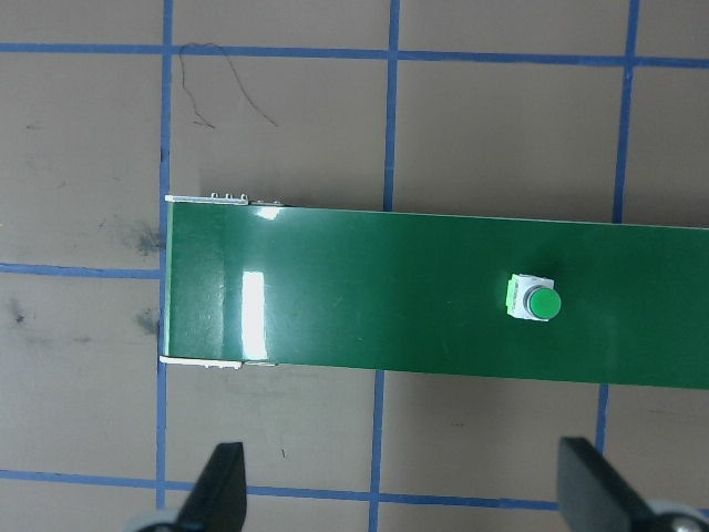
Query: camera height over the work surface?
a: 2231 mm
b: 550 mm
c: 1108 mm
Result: b
